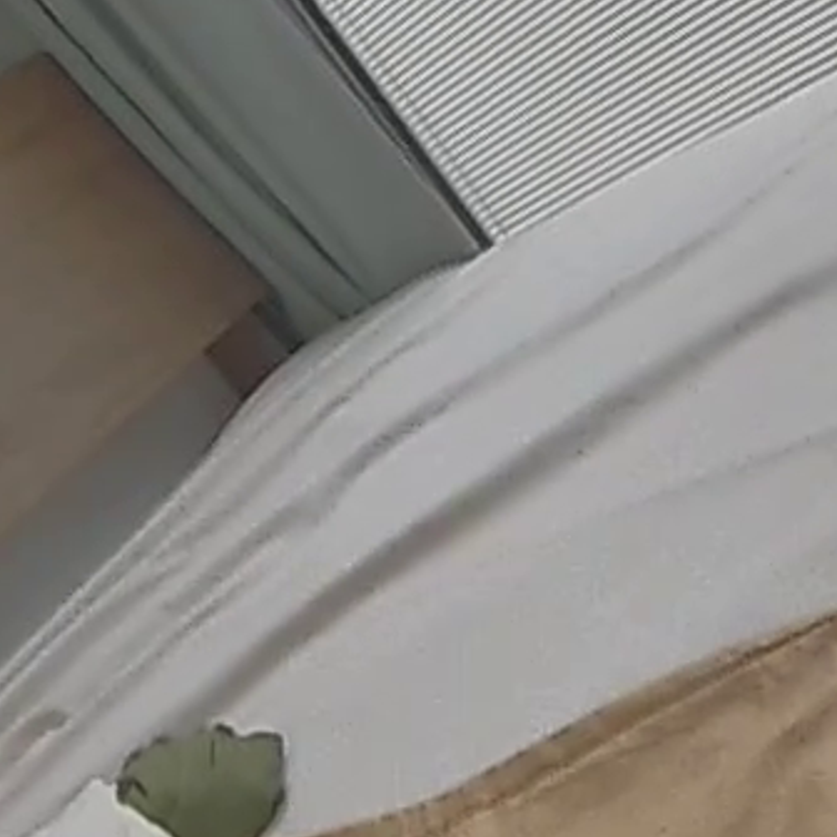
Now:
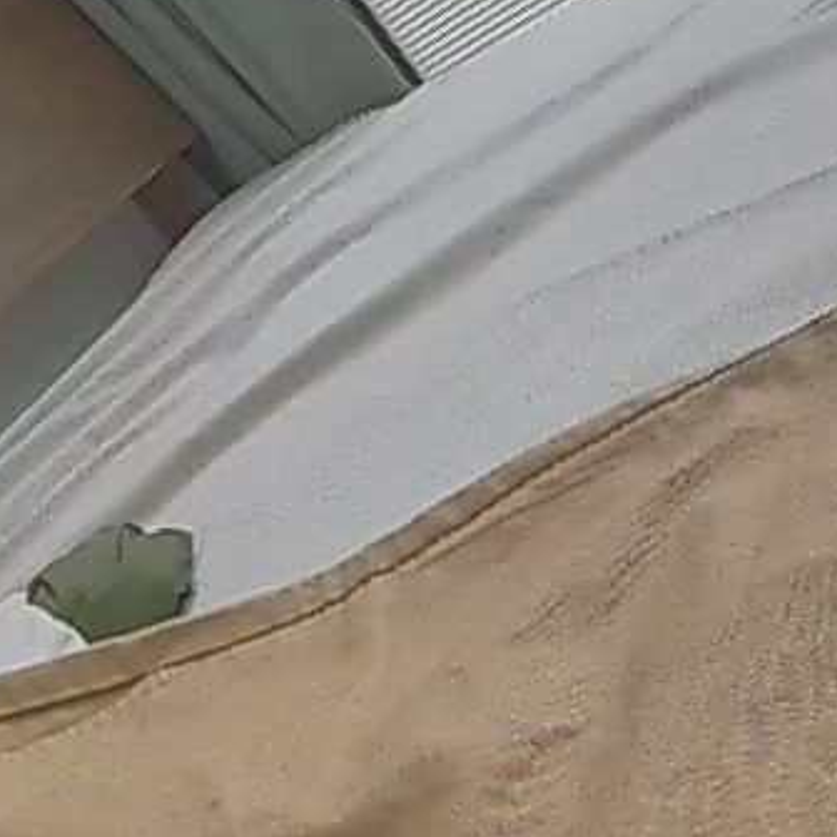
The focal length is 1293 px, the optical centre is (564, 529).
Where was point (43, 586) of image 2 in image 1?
[132, 781]
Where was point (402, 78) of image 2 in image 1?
[472, 239]
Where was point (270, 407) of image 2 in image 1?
[354, 599]
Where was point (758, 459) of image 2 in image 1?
out of view
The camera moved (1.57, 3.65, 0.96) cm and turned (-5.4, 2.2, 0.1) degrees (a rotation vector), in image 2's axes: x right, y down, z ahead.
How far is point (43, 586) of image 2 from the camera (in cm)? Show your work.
In image 1: (132, 781)
Lens distortion: too large to triangulate
Estimated depth ~ 52.8 cm
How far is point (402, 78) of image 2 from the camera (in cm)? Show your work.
In image 1: (472, 239)
Lens distortion: too large to triangulate
Estimated depth ~ 132.0 cm
